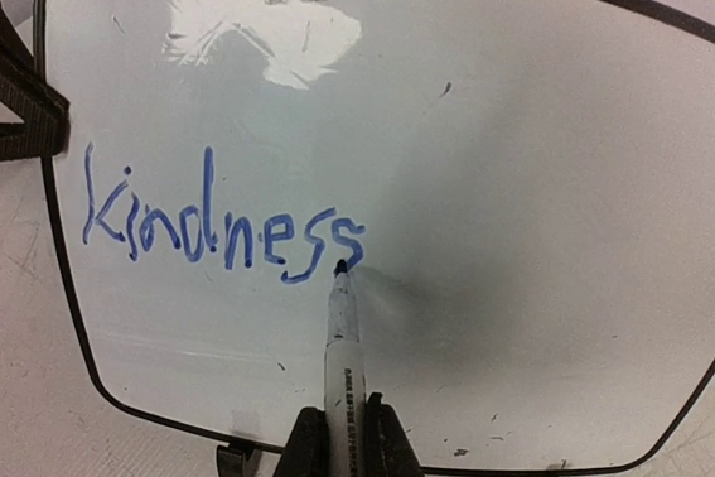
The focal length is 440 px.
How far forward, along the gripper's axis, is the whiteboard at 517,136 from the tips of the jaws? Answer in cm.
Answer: Roughly 5.0 centimeters.
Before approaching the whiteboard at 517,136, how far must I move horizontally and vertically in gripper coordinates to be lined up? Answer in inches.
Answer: Move 1.8 inches right and 2.2 inches up.
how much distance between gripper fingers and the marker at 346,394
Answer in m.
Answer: 0.011 meters.
